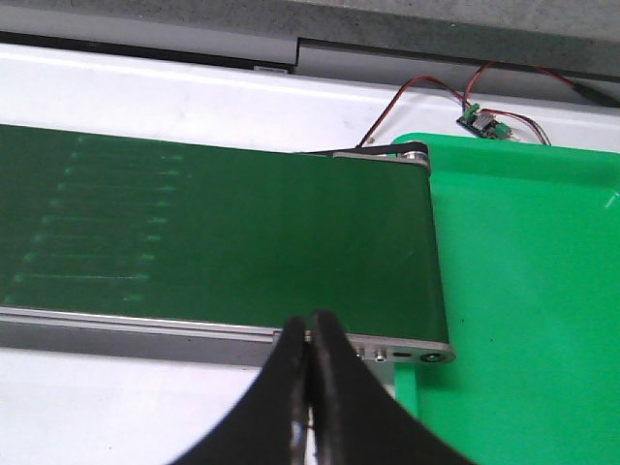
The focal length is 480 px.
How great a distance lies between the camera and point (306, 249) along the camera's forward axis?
32.4cm

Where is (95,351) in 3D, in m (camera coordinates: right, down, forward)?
(-0.146, 0.090, 0.333)

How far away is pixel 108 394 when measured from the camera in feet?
1.059

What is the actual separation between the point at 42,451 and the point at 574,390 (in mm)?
363

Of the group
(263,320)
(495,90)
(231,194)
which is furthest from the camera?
(495,90)

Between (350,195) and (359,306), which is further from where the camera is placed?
(350,195)

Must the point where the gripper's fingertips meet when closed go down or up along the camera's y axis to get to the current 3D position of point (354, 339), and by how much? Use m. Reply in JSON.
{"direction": "down", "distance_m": 0.040}

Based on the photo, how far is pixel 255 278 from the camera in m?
0.308

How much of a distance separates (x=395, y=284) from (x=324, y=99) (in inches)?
10.57

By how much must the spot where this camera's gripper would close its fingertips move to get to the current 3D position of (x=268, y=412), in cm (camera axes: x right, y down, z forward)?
(-0.9, -0.3, -4.4)

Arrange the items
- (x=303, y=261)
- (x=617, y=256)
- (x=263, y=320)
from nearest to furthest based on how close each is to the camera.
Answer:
(x=263, y=320) → (x=303, y=261) → (x=617, y=256)

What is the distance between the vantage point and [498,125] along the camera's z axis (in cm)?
50.0

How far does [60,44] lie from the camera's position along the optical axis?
523 millimetres

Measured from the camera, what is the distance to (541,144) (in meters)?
0.457

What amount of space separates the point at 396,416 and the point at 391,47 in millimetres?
466

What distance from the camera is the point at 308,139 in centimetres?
47.8

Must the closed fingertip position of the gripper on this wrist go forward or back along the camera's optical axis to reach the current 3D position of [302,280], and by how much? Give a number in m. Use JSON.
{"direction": "forward", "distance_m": 0.193}

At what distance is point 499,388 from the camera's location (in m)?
0.344

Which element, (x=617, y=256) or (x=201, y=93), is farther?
(x=201, y=93)

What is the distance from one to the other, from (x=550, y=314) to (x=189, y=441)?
288mm

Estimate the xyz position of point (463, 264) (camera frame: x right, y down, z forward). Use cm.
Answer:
(13.2, 3.7, 40.3)

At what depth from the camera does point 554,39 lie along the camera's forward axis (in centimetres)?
46.2

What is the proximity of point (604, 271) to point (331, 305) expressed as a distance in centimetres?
26.4

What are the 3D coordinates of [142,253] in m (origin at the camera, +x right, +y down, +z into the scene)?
(-0.106, 0.021, 0.311)

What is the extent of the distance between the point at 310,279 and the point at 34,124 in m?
0.324

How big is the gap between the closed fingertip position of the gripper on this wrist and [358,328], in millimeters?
182

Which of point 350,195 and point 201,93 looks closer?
point 350,195
